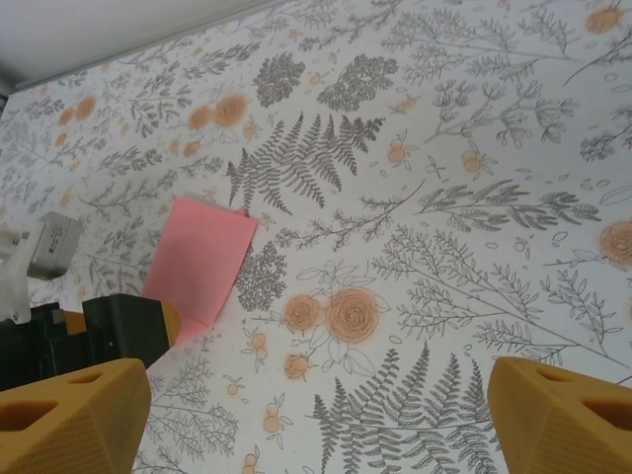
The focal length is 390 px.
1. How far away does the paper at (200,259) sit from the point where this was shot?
Around 357 mm.
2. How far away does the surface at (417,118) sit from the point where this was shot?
Around 310 mm.
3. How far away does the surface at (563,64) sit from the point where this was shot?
Around 274 mm.
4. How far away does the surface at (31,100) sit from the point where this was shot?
Around 609 mm.
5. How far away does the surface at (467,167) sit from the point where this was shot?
Around 280 mm.
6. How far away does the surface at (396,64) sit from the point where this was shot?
Around 335 mm.
